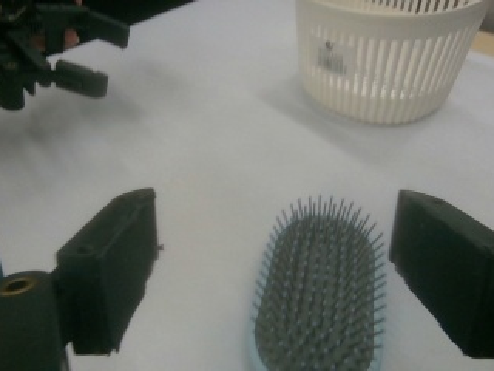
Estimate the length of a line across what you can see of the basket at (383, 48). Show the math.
Real span ≈ 13.4 cm
Opposite edges: (300, 61), (462, 61)
Span in pixels = 462 - 300 = 162 px
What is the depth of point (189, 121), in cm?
35.4
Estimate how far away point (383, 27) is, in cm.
24.0
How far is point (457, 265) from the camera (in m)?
0.074
